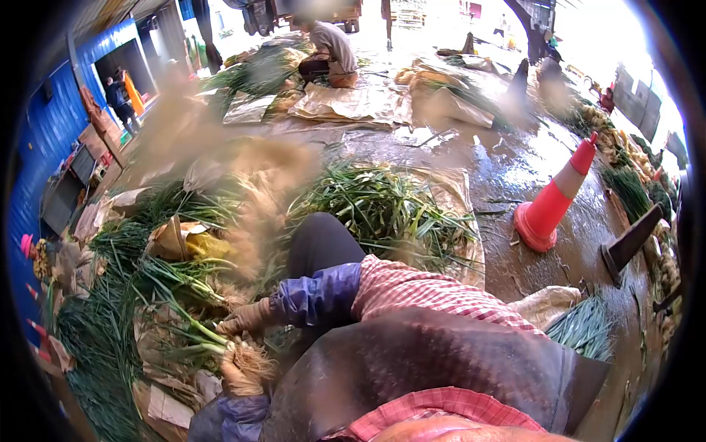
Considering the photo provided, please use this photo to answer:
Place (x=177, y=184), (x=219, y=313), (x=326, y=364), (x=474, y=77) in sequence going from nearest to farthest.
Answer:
(x=326, y=364), (x=219, y=313), (x=177, y=184), (x=474, y=77)

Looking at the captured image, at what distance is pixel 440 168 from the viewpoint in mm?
1202

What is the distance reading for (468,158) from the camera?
4.097 ft

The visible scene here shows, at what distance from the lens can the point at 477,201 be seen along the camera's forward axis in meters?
1.06

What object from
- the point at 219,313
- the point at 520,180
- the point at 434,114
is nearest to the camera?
the point at 219,313

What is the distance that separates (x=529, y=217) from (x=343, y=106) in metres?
1.49

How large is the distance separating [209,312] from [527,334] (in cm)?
84.2

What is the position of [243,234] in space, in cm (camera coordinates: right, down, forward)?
(-43.5, 4.7, 84.6)

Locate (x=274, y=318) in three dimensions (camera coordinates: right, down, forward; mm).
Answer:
(-148, 185, 394)

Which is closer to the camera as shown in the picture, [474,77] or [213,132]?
[213,132]

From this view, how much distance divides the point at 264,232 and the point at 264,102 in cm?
141.7

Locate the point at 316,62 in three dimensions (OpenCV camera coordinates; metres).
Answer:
(-0.336, -1.578, 1.807)

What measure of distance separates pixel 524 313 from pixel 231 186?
1385 millimetres

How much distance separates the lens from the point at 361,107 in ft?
5.17

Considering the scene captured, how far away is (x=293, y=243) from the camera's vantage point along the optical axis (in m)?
0.55

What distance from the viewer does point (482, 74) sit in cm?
233.9

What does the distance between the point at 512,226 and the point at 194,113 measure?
2692 millimetres

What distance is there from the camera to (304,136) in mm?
1441

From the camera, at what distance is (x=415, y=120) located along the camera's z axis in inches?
59.81

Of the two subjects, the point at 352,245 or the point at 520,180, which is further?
the point at 520,180

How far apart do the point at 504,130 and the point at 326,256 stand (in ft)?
5.81

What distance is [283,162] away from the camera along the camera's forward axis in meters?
1.16

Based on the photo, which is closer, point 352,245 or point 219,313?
point 352,245
